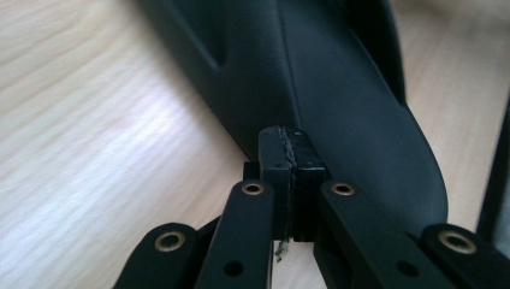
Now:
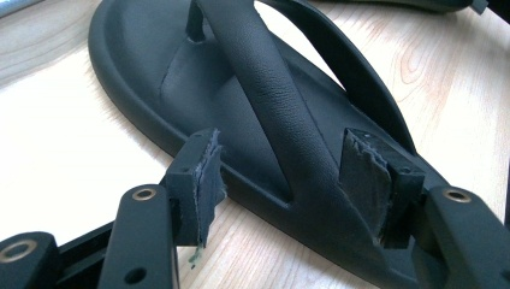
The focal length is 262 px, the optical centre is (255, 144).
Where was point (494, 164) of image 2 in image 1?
[496, 87]
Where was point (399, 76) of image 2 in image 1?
out of view
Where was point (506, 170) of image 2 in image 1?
[507, 94]
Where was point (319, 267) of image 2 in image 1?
hidden
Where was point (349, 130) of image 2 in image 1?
on the gripper
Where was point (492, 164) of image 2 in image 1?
[493, 86]
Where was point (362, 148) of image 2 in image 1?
on the gripper
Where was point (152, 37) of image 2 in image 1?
out of view
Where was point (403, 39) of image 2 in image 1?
out of view
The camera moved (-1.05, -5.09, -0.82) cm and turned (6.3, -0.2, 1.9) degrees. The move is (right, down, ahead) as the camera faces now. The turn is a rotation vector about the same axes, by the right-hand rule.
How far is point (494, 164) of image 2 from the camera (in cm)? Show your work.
Match in image 1: (496, 87)
Lens distortion: small
Corrected for the turn = (496, 87) rotated by (-6.3, 0.2, -1.9) degrees = (492, 109)
Shift in y = 109 - 164 = -55 px
Pixels from centre = 109 - 144 = -35 px
Depth = (focal length * move down - pixels from centre * move ahead) / shift = (262 * (-5.09) - (-35) * (-0.82)) / (-55) = (-1333.58 - 28.7) / (-55) = -1362.28 / (-55) = 24.8 cm
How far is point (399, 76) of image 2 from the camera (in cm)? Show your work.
Match in image 1: out of view, so can't triangulate
Estimated depth ≈ 24.9 cm
